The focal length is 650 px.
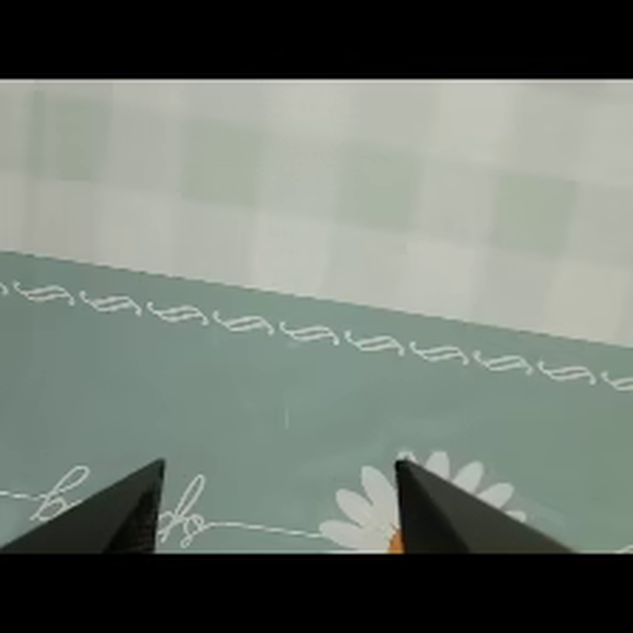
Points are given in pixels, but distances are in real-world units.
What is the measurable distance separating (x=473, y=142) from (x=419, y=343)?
107 millimetres

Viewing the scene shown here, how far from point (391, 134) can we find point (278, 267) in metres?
0.089

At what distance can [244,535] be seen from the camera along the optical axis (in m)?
0.376

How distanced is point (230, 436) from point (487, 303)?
15.9 centimetres

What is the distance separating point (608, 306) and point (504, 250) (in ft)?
0.217

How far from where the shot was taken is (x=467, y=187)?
336 millimetres

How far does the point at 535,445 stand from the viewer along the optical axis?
0.365 metres

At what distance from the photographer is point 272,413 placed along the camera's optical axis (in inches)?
14.22

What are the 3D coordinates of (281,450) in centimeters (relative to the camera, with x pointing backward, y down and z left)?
(-36.5, 5.6, -0.4)

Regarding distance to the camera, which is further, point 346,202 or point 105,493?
point 346,202

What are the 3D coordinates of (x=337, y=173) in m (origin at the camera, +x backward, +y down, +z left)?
(-0.334, -0.092, -0.032)

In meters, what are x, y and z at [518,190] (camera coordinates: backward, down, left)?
(-0.337, -0.084, -0.127)

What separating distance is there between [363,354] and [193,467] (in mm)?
115

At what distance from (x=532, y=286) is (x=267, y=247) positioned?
5.67 inches

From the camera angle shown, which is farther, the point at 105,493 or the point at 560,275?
the point at 560,275

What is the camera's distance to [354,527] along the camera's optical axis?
1.227 feet

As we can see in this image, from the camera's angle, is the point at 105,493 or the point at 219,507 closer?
the point at 105,493

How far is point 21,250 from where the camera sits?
0.342m

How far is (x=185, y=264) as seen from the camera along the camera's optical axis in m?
0.344

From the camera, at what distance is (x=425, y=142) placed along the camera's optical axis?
0.331m

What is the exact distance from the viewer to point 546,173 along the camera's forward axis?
33.6 cm
